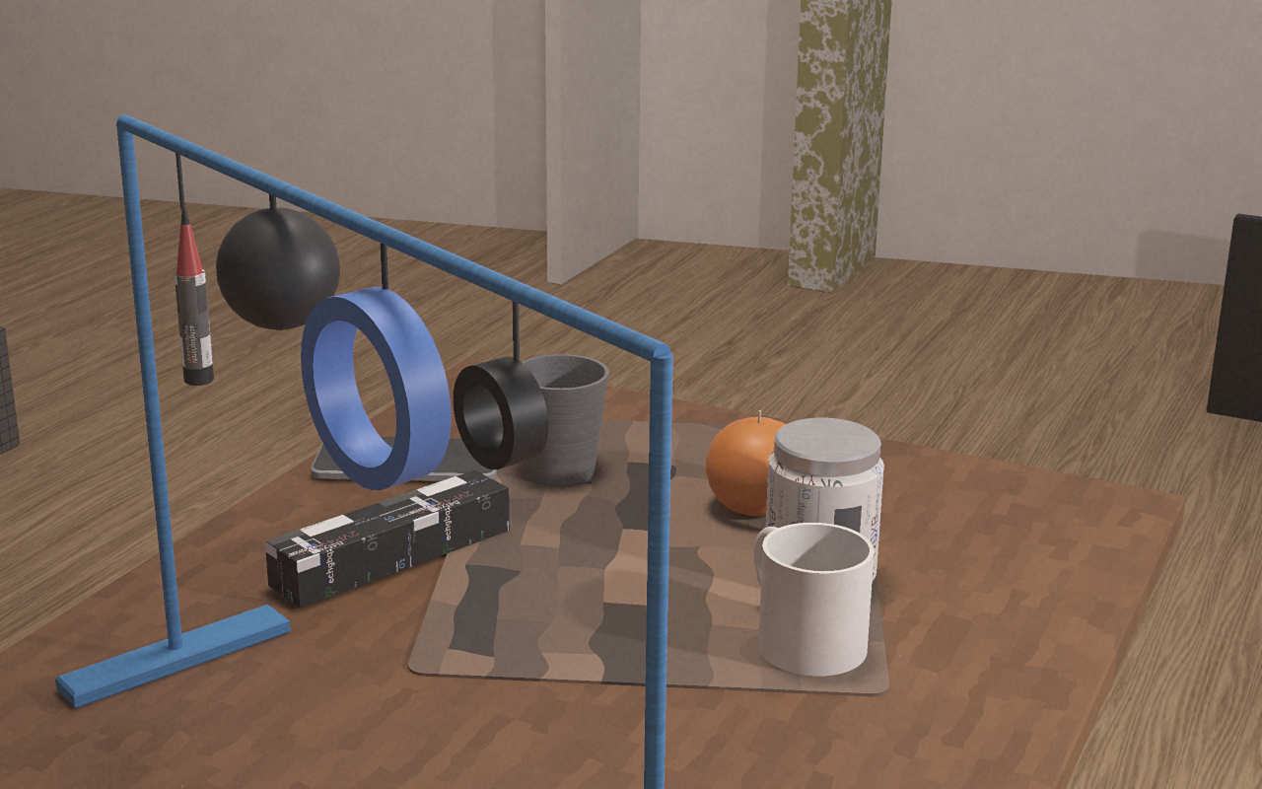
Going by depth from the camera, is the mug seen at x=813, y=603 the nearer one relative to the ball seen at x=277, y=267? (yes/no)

No.

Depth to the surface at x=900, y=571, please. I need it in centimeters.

137 cm.

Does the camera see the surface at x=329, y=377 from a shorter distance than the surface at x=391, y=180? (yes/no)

Yes.

